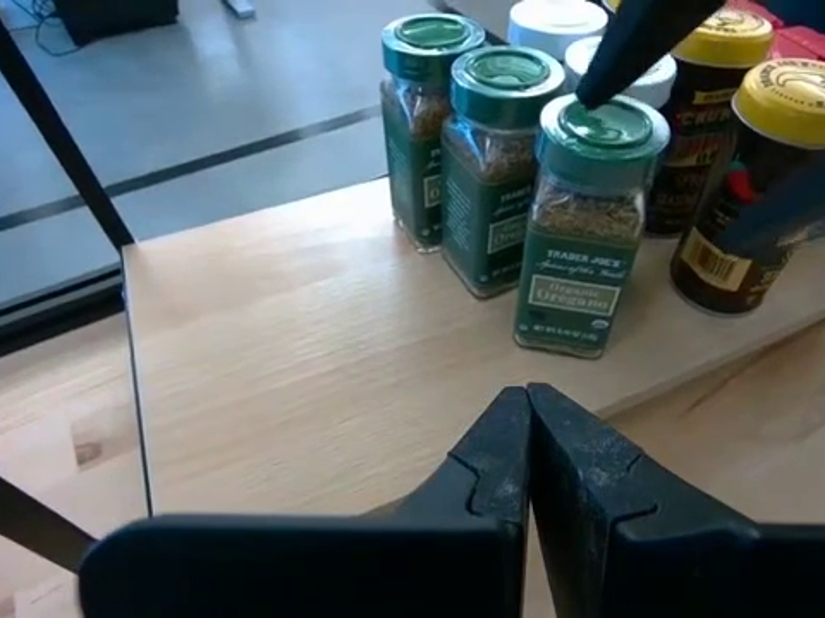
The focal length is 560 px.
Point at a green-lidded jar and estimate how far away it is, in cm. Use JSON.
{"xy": [590, 224], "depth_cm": 20.1}
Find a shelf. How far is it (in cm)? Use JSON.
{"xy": [344, 371], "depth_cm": 25.2}
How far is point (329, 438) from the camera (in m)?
0.231
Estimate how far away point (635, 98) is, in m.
0.214
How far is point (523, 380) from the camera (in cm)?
25.1
